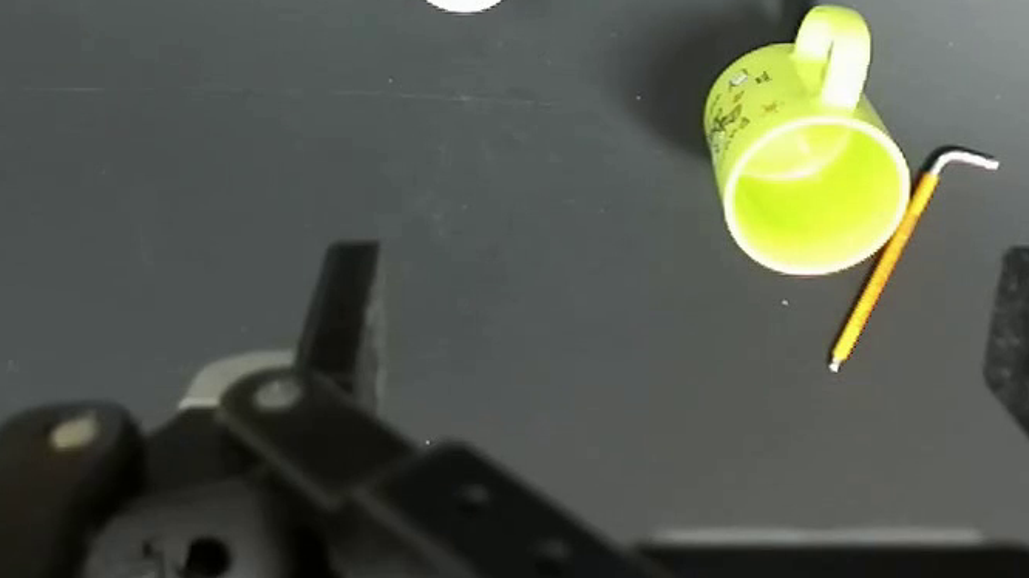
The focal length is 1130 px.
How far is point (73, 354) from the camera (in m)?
0.735
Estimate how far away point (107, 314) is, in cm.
71.8
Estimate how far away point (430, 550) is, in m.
0.086
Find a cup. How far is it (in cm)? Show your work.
Pixel: (818, 203)
Edges: (774, 46), (840, 273)
Size in the image = √((840 - 774)² + (273 - 46)²) = 236 px
True size ≈ 12.3 cm
Depth = focal length × true size / size in the image = 1130 × 12.3 / 236 = 58.9 cm
